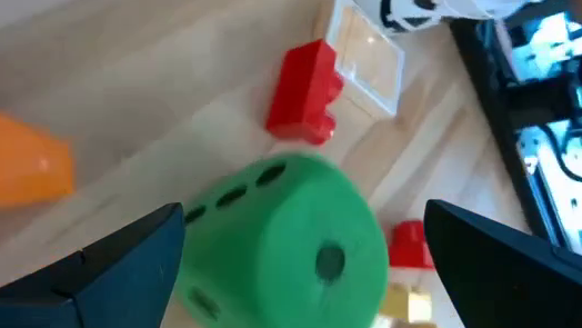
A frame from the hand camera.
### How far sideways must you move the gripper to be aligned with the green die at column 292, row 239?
Left by 0.5 cm.

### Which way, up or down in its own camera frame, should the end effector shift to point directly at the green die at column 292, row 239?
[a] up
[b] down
b

